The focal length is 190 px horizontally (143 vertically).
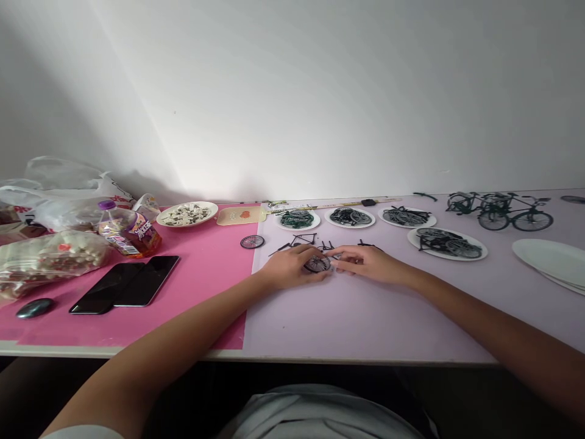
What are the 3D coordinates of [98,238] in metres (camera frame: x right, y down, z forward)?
(-0.525, 0.070, 0.453)

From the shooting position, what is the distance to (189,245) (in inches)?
20.26

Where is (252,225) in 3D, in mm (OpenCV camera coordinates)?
(-132, 25, 616)

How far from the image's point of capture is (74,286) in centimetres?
38.2

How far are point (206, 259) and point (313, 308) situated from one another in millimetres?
293

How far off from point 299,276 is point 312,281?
3.0cm

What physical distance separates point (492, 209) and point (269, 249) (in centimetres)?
61.1

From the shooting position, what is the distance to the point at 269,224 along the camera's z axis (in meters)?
0.61

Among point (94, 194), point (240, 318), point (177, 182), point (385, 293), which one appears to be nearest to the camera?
point (240, 318)

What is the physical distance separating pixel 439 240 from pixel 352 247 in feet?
0.89

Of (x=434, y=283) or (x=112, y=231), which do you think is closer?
(x=434, y=283)

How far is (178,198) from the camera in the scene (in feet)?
2.50

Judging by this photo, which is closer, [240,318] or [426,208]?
[240,318]

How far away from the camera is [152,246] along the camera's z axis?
0.47 metres

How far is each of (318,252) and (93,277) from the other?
547mm

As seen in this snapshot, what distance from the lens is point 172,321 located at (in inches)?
9.95

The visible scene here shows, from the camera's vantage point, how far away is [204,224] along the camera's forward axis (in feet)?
2.04

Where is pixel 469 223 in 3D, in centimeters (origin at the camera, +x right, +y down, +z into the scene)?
(50.4, 1.7, 62.8)

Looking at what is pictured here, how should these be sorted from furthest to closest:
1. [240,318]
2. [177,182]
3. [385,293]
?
1. [177,182]
2. [385,293]
3. [240,318]

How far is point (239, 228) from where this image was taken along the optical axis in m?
0.60

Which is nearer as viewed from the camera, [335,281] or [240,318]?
[240,318]

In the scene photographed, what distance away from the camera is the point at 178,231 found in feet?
1.92

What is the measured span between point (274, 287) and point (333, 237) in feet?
0.86
